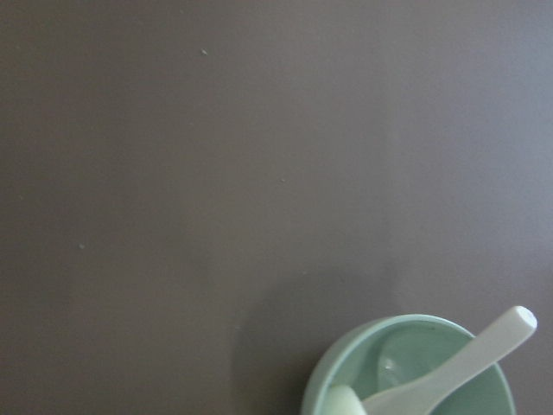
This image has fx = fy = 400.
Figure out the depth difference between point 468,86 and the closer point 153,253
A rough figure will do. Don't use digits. nine centimetres
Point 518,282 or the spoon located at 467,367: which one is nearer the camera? the spoon located at 467,367
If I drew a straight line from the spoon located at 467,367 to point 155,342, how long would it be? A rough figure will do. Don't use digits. eighteen centimetres
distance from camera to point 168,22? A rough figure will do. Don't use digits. twenty-six centimetres
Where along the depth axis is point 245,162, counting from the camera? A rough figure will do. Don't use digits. twenty-seven centimetres
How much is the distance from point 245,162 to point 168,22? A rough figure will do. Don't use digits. ten centimetres
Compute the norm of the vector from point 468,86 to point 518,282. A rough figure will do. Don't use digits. seventeen centimetres
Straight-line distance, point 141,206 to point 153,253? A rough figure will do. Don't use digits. three centimetres
